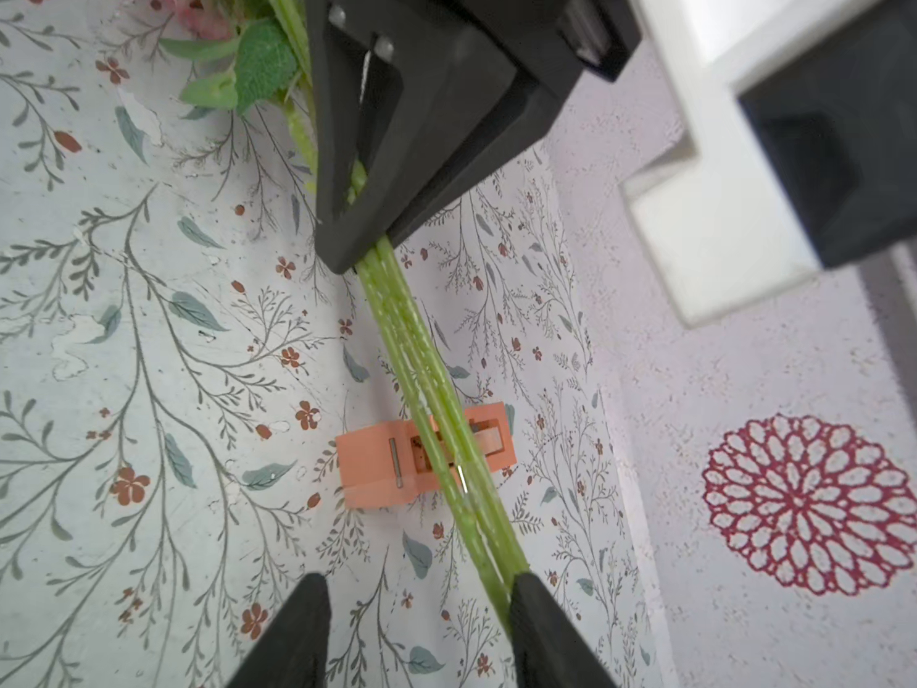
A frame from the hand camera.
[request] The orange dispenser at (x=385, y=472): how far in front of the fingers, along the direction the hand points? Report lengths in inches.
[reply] 4.8in
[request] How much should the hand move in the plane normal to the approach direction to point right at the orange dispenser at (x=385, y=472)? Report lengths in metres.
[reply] left: 0.022m, then down: 0.068m
